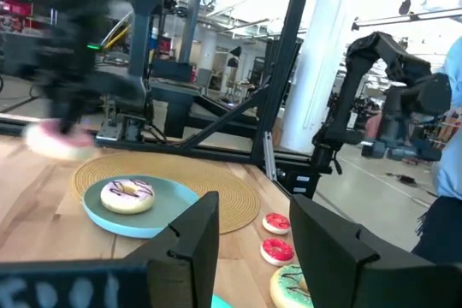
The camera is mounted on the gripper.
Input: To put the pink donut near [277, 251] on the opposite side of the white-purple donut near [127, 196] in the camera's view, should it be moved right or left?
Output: left
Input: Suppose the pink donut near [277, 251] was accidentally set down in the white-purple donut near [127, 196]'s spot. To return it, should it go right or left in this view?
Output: right
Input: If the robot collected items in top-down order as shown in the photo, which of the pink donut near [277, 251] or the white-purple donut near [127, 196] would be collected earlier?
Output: the white-purple donut
